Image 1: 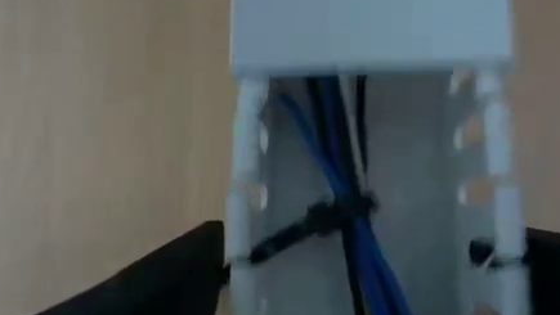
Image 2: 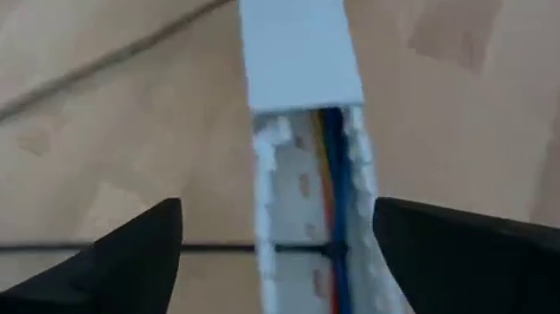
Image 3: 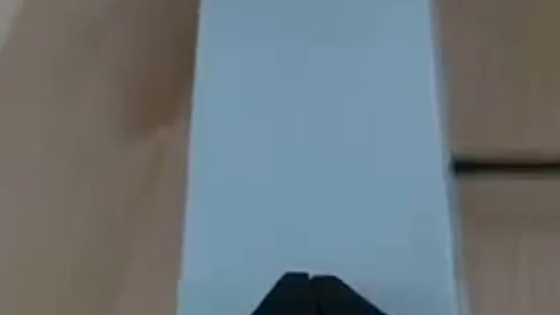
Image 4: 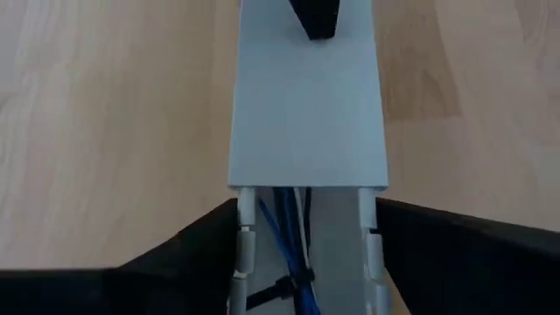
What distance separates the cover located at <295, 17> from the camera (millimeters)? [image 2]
about 180 mm

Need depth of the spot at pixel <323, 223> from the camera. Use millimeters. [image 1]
about 103 mm

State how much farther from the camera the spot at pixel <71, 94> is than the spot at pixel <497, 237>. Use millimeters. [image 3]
about 67 mm

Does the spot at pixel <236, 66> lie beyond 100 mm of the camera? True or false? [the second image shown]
true

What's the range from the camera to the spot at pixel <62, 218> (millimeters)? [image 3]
about 210 mm

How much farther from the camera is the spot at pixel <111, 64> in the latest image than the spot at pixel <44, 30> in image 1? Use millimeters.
24 mm

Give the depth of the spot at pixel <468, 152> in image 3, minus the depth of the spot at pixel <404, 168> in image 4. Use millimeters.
46 mm

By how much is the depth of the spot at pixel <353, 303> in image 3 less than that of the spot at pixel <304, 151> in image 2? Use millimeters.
118 mm

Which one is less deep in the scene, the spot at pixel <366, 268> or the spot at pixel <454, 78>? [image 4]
the spot at pixel <366, 268>

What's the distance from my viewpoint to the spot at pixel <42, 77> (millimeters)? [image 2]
about 224 mm

